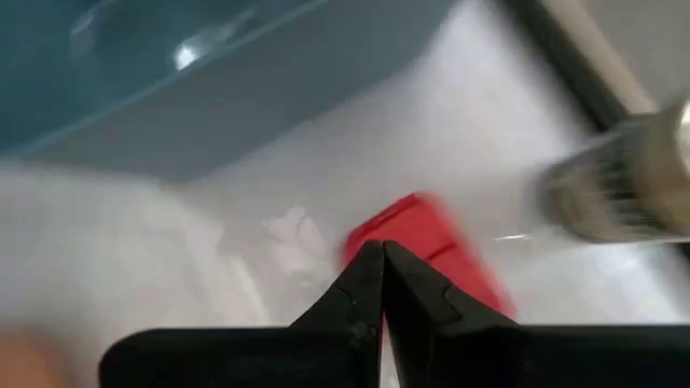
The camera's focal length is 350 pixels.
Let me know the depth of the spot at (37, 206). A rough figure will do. The spot at (37, 206) lies at roughly 23 centimeters from the camera.
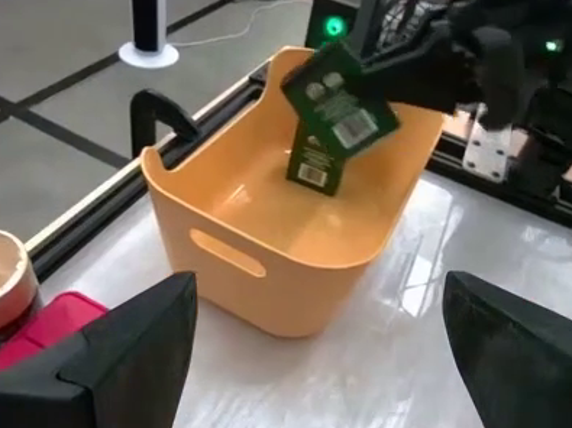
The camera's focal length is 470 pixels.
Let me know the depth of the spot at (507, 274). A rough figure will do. The spot at (507, 274) lies at roughly 48 centimeters from the camera.
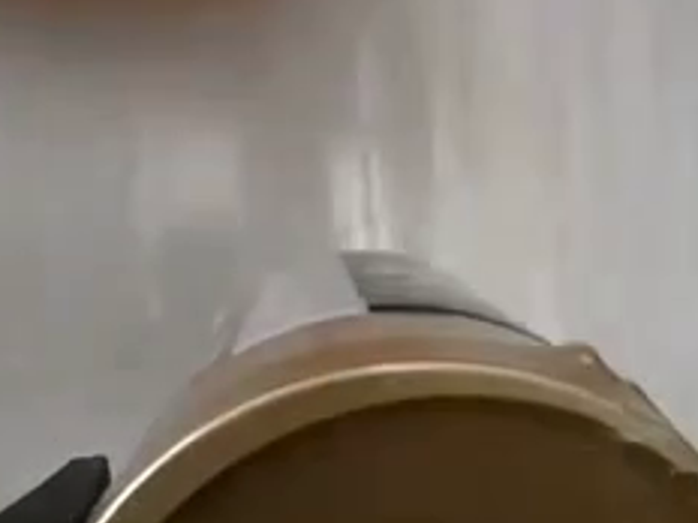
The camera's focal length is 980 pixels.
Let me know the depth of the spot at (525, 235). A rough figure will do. The spot at (525, 235) lies at roughly 26 centimeters from the camera.
